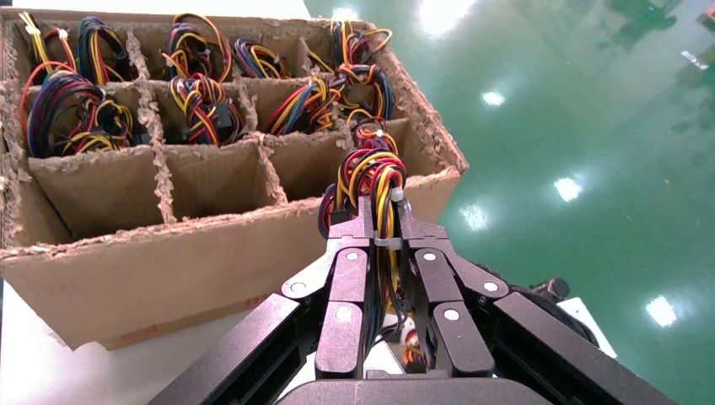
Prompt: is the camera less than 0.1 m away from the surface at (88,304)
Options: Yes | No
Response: No

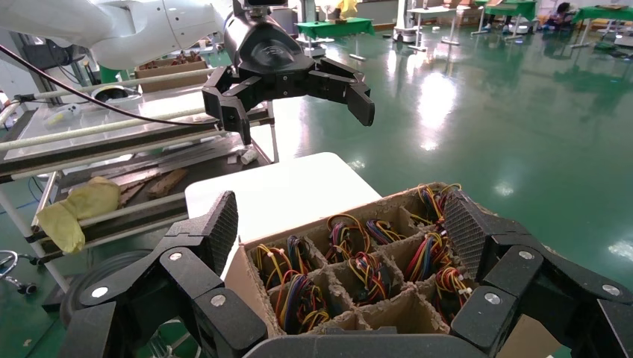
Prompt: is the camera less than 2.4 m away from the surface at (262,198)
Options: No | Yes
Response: Yes

